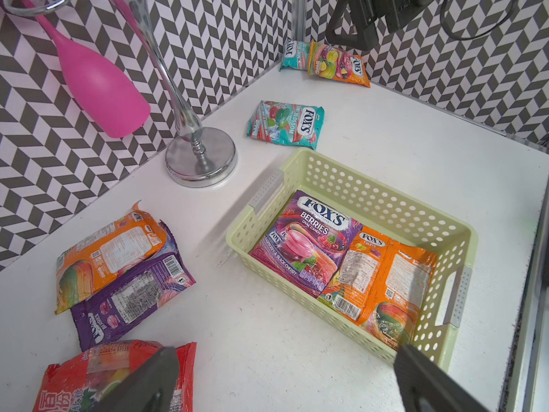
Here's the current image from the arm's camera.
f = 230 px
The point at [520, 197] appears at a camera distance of 17.4in.
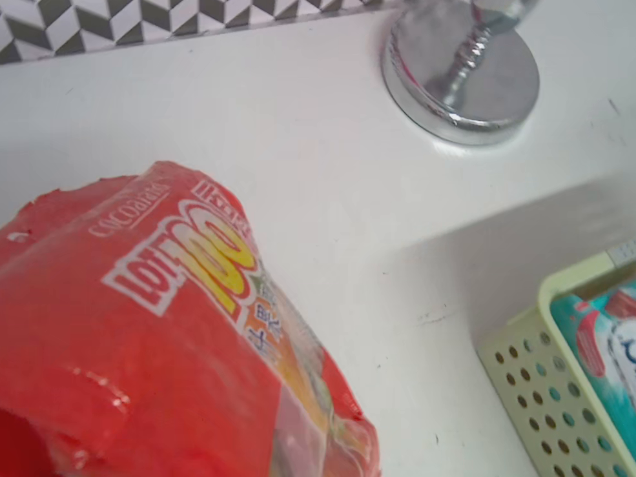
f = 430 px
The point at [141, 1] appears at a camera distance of 13.7in.
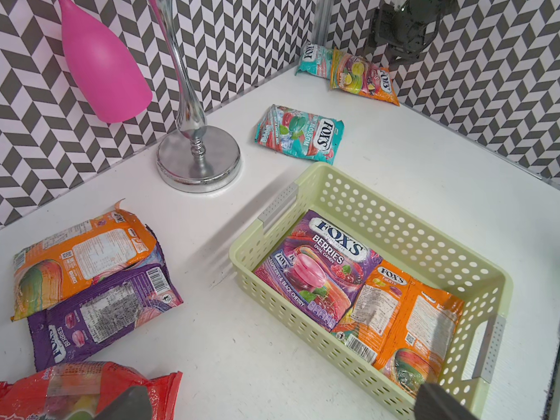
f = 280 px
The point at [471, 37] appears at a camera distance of 24.2in.
